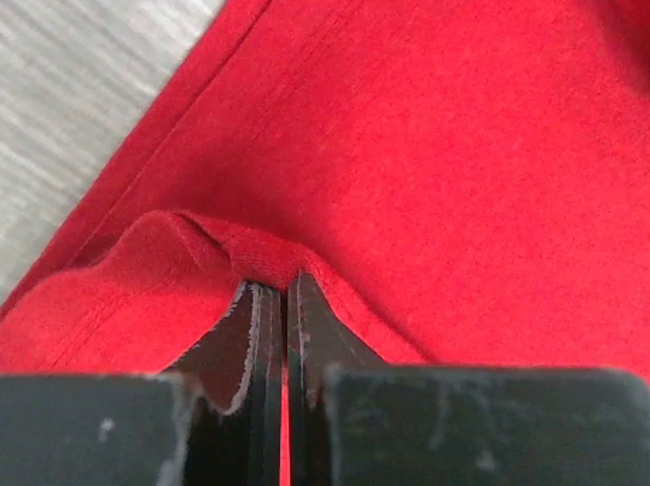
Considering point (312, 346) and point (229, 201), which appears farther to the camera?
point (229, 201)

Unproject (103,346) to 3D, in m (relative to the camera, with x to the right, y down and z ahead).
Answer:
(-0.070, 0.033, 0.174)

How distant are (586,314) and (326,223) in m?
0.145

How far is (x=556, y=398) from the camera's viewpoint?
35 mm

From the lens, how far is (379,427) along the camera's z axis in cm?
3.4

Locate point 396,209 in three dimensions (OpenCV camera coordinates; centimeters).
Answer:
(2.7, -1.3, 21.4)

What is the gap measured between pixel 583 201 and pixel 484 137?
0.207ft

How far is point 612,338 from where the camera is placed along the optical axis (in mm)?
282

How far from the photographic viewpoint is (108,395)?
33 mm

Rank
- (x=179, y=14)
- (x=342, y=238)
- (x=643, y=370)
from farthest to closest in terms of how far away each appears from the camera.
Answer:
1. (x=643, y=370)
2. (x=342, y=238)
3. (x=179, y=14)

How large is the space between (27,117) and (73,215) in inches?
1.26

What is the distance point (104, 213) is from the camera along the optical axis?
0.566ft

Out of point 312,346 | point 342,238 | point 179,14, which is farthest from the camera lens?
point 342,238

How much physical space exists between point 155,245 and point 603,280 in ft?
0.681

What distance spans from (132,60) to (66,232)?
0.057 m

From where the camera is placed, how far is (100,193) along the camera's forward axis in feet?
0.558

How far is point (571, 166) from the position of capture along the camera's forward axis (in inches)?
9.44

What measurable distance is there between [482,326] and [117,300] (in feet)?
0.506

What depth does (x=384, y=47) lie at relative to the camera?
0.192 metres

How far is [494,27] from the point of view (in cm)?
20.6

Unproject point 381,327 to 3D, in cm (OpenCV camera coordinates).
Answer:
(2.3, 3.4, 22.8)

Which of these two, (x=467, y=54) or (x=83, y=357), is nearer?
(x=83, y=357)

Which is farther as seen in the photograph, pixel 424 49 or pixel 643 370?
pixel 643 370
